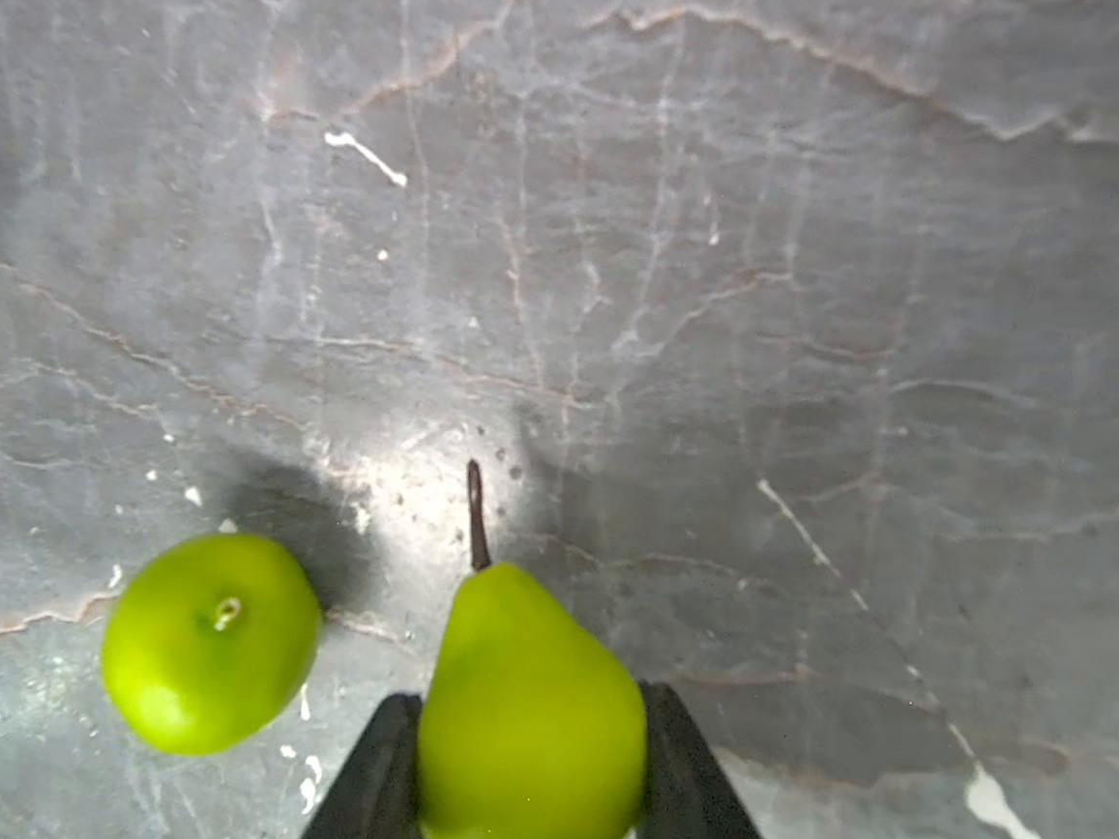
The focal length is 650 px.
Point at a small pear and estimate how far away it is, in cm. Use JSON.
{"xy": [536, 722], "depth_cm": 7.7}
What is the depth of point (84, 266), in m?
0.121
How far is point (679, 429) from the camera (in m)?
0.099
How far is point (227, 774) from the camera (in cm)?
13.3
